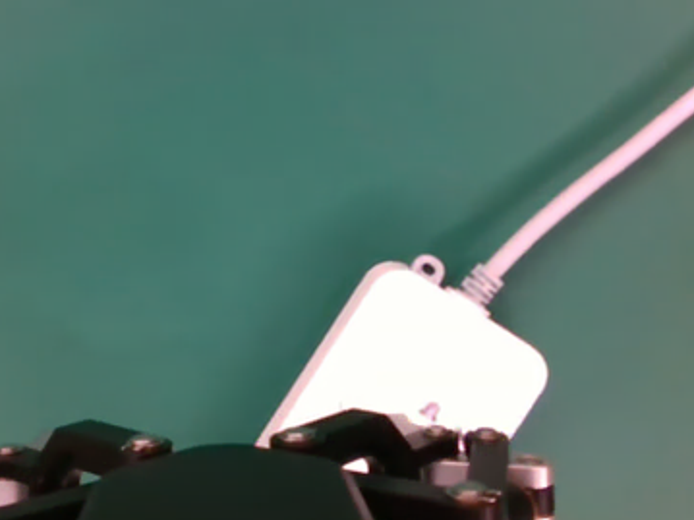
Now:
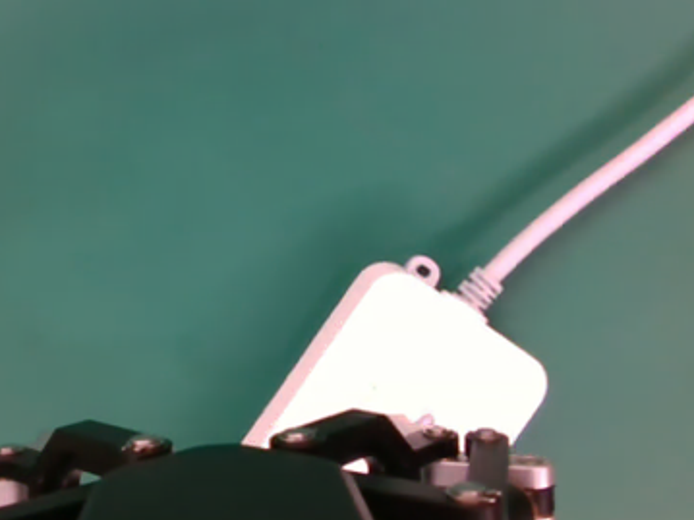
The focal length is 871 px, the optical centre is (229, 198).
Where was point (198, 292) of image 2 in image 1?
[214, 296]
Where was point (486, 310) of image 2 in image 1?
[487, 304]
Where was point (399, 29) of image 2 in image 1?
[395, 42]
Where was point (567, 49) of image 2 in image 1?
[559, 53]
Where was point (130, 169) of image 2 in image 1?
[147, 182]
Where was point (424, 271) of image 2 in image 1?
[429, 269]
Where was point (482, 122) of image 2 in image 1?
[479, 126]
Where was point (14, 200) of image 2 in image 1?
[42, 215]
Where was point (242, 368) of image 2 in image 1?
[258, 366]
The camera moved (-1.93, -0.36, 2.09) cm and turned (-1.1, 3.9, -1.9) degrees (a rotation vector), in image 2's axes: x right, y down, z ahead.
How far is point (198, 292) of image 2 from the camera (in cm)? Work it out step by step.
Same point in image 1: (214, 296)
Lens distortion: small
Corrected for the turn = (214, 296) rotated by (1.1, -3.9, 1.9) degrees = (152, 278)
Disparity in x = 152 - 198 = -46 px
Pixels from centre = 152 - 229 = -77 px
Depth = (focal length · move right - pixels from centre · move ahead) / disparity = (871 · (-1.93) - (-77) · 2.09) / (-46) = (-1681.03 - (-160.93)) / (-46) = -1520.1 / (-46) = 33.0 cm
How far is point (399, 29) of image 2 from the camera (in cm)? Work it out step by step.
Same point in image 1: (395, 42)
Lens distortion: small
Corrected for the turn = (395, 42) rotated by (1.1, -3.9, 1.9) degrees = (340, 31)
Disparity in x = 340 - 399 = -59 px
Pixels from centre = 340 - 229 = 111 px
Depth = (focal length · move right - pixels from centre · move ahead) / disparity = (871 · (-1.93) - 111 · 2.09) / (-59) = (-1681.03 - 231.99) / (-59) = -1913.02 / (-59) = 32.4 cm
